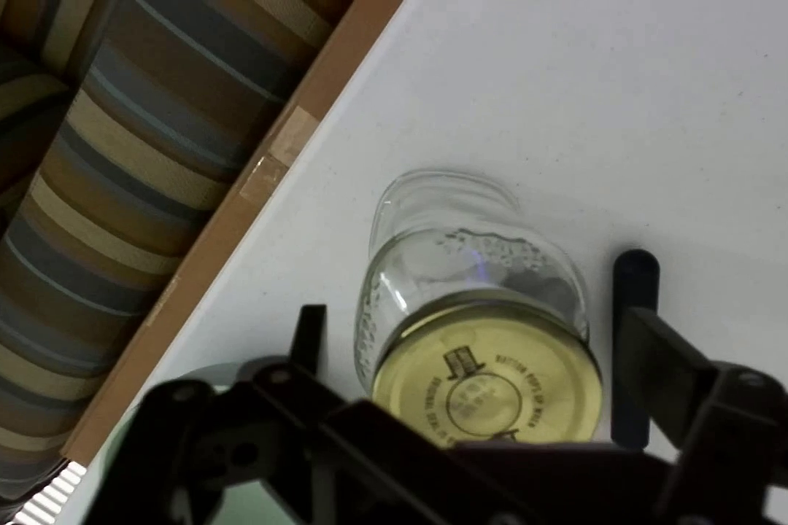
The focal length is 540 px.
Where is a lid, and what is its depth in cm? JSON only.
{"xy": [488, 376], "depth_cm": 15.3}
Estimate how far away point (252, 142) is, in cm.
37.7
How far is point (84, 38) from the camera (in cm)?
54.3
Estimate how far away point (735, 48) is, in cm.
27.9
